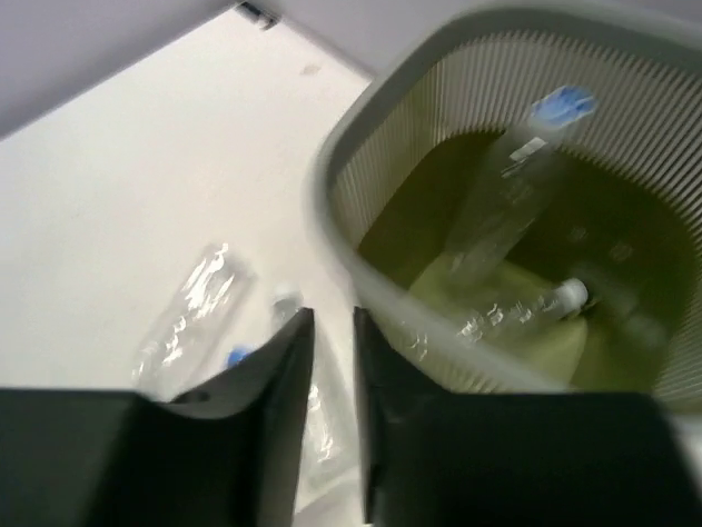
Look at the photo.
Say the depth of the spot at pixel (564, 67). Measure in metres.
0.308m
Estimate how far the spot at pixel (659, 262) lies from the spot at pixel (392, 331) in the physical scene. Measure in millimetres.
242mm
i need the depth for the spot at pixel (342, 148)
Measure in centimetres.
25.8cm
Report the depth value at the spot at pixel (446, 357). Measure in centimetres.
20.8cm
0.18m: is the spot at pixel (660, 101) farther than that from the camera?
yes
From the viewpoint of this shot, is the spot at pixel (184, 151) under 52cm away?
no
